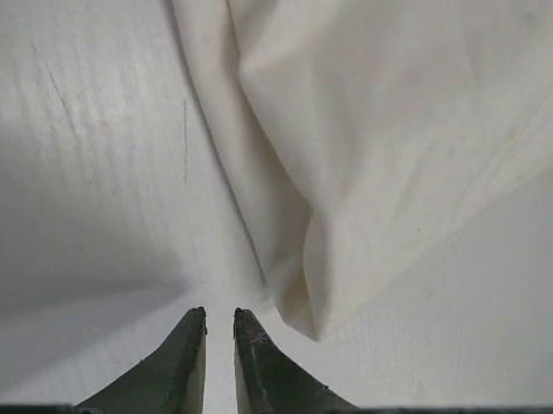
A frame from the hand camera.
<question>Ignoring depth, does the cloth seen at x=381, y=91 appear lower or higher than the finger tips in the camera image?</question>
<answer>Higher</answer>
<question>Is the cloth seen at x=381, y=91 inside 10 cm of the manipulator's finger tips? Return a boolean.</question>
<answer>True</answer>
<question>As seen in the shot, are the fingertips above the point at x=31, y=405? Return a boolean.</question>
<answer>True</answer>
